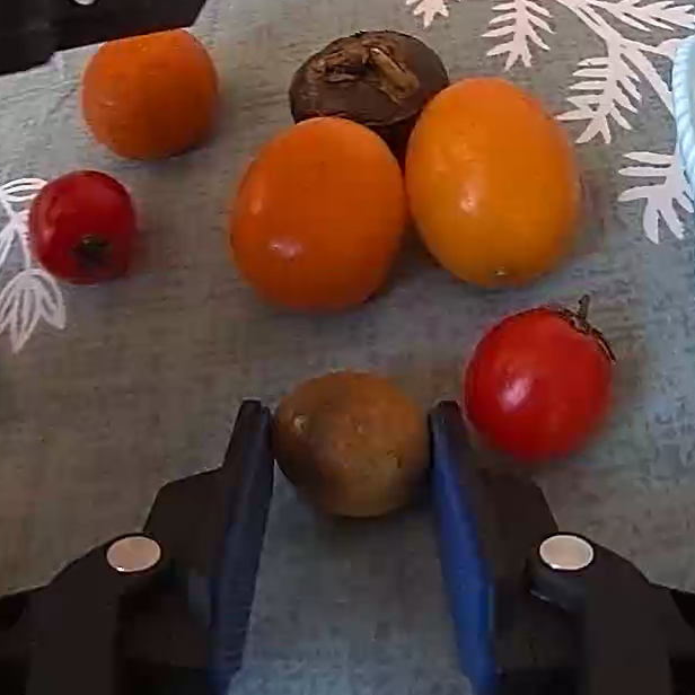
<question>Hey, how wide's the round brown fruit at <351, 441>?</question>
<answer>0.025 m</answer>
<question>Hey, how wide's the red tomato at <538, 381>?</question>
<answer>0.028 m</answer>
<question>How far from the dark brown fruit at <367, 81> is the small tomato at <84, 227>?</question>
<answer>0.076 m</answer>
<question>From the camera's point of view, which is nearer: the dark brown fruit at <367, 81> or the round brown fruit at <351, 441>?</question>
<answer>the round brown fruit</answer>
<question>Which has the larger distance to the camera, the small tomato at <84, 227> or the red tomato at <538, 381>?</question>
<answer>the small tomato</answer>
